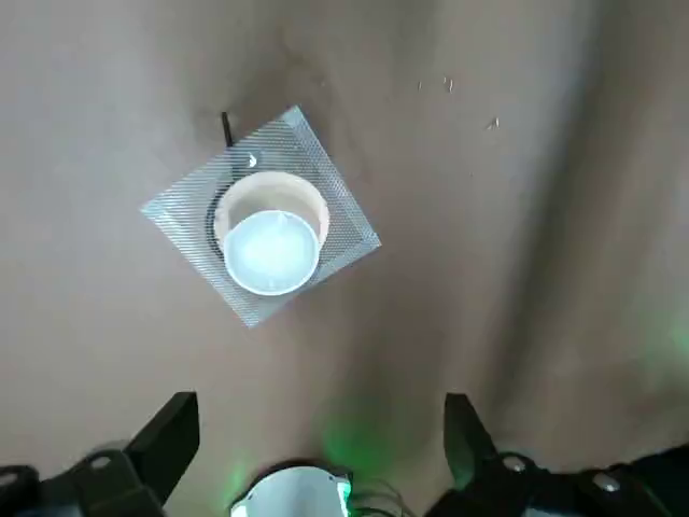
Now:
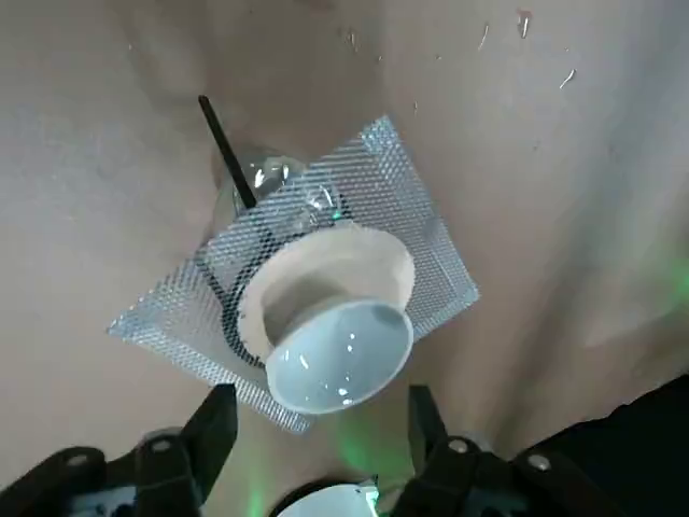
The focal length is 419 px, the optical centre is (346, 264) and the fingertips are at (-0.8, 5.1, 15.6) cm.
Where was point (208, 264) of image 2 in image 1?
[200, 181]
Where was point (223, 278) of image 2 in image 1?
[208, 192]
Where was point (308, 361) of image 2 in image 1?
[249, 249]
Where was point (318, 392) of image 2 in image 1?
[255, 276]
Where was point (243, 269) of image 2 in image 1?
[220, 188]
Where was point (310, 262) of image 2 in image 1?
[259, 191]
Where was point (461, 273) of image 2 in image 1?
[363, 220]
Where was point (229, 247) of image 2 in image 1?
[213, 172]
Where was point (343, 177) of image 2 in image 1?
[277, 140]
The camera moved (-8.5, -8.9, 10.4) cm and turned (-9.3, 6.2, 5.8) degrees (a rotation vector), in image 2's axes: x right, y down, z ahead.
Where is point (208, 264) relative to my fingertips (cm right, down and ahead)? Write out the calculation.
Match in image 1: (200, 181)
Lens distortion: small
Corrected for the turn = (200, 181) rotated by (9.3, -6.2, -5.8) degrees = (127, 121)
Shift in y = 121 - 264 = -143 px
Pixels from centre = 121 - 264 = -143 px
Depth = (focal length × move down - pixels from centre × move ahead) / shift = (419 × (-8.9) - (-143) × 10.4) / (-143) = (-3729.1 - (-1487.2)) / (-143) = -2241.9 / (-143) = 15.7 cm
Right of the camera = (x - centre x) × depth / focal length = (208 - 346) × 15.7 / 419 = -5.2 cm
Down from the camera = (y - centre y) × depth / focal length = (264 - 264) × 15.7 / 419 = 0.0 cm
Offset = (right, down, depth) - fingertips = (-5.2, 0.0, 15.7) - (-0.8, 5.1, 15.6) = (-4.4, -5.1, 0.1) cm
Between the fingers? no
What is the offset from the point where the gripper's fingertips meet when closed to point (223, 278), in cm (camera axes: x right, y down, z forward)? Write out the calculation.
Match in image 1: (208, 192)
Lens distortion: small
Corrected for the turn = (208, 192) rotated by (9.3, -6.2, -5.8) degrees = (138, 133)
Shift in y = 133 - 278 = -145 px
Pixels from centre = 133 - 264 = -131 px
Depth = (focal length × move down - pixels from centre × move ahead) / shift = (419 × (-8.9) - (-131) × 10.4) / (-145) = (-3729.1 - (-1362.4)) / (-145) = -2366.7 / (-145) = 16.3 cm
Right of the camera = (x - centre x) × depth / focal length = (223 - 346) × 16.3 / 419 = -4.8 cm
Down from the camera = (y - centre y) × depth / focal length = (278 - 264) × 16.3 / 419 = 0.5 cm
Offset = (right, down, depth) - fingertips = (-4.8, 0.5, 16.3) - (-0.8, 5.1, 15.6) = (-4.0, -4.6, 0.7) cm
Between the fingers? no
